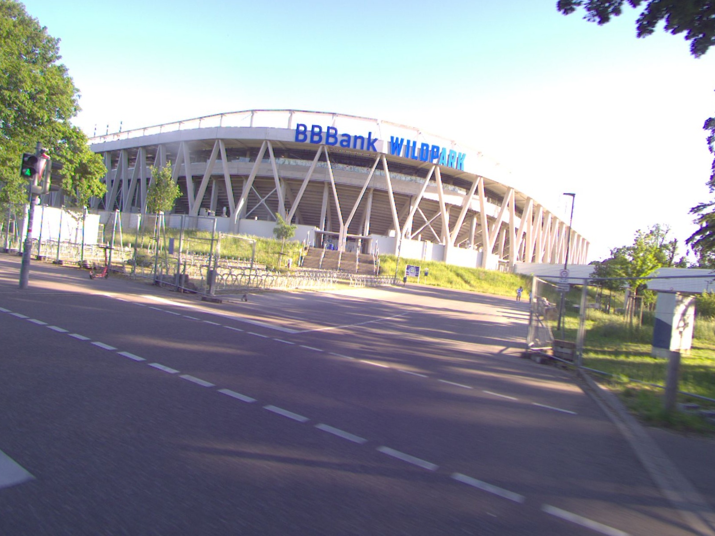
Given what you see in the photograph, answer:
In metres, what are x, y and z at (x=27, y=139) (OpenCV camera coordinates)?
(-31.65, -11.89, 43.83)

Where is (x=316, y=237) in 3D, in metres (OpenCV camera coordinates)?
(-7.16, -5.13, 78.81)

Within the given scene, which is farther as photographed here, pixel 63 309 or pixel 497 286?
pixel 497 286

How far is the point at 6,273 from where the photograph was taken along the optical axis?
14.7 meters

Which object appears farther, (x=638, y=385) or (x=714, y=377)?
(x=714, y=377)

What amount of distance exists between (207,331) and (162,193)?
2179 centimetres

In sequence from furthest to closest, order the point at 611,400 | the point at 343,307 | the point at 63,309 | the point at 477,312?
the point at 477,312, the point at 343,307, the point at 63,309, the point at 611,400

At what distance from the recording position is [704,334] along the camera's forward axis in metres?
23.8

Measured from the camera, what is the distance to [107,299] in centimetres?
1133

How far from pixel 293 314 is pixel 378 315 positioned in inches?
178

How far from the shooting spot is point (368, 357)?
7.89m

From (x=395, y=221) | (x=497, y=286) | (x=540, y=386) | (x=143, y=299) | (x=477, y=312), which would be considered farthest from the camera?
(x=395, y=221)

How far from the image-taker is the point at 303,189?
75723 mm

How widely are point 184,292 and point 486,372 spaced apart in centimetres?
1199

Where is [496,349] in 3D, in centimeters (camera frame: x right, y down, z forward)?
(384, 217, 1201)

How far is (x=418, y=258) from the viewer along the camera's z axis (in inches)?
2923

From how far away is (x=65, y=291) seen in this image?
12107 millimetres

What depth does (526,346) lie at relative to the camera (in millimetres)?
13474

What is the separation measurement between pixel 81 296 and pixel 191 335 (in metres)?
5.46

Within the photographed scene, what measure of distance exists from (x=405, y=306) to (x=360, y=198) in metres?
53.8

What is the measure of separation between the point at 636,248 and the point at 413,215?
178ft

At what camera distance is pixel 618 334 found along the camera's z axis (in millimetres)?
18587
